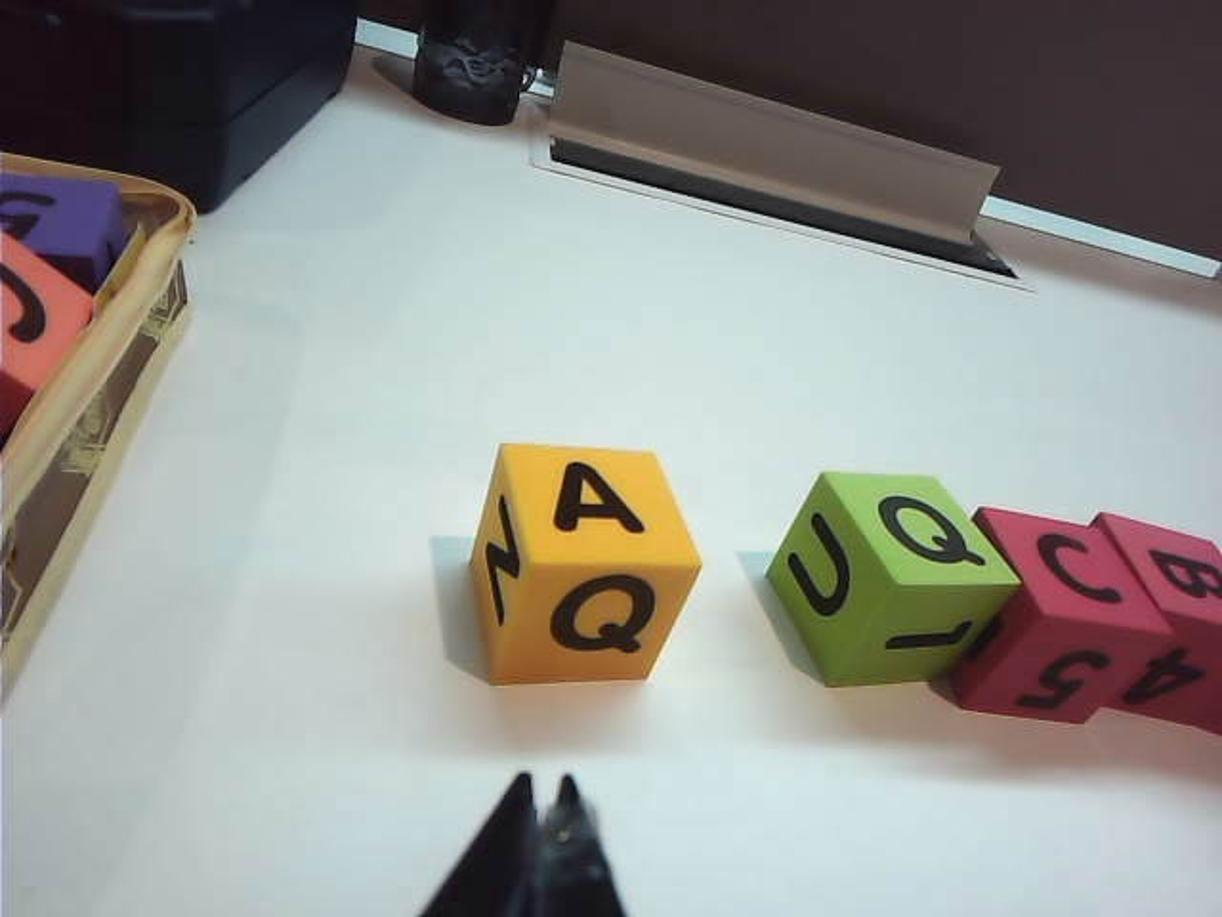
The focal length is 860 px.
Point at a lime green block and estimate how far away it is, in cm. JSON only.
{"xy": [884, 574], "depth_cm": 26.1}
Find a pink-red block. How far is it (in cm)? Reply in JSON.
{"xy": [1079, 631], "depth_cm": 27.4}
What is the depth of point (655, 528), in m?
0.244
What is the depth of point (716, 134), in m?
0.672
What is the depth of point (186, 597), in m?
0.245
